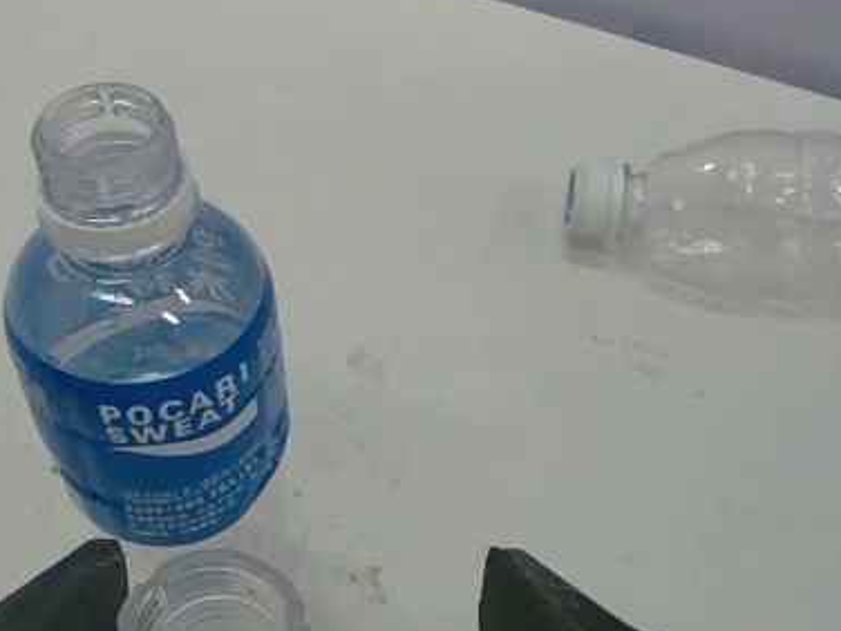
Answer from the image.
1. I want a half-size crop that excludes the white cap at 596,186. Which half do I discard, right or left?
Right
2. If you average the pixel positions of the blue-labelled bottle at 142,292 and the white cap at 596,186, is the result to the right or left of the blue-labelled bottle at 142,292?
Right
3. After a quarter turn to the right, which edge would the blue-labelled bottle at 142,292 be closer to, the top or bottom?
Top
